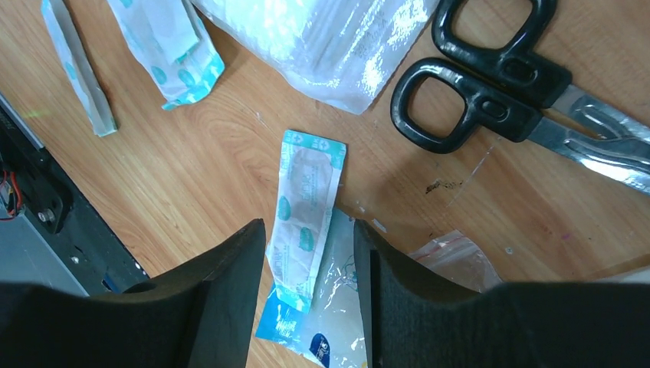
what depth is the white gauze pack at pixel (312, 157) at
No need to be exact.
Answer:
It's about 0.16 meters away.
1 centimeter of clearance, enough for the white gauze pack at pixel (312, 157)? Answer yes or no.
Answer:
No.
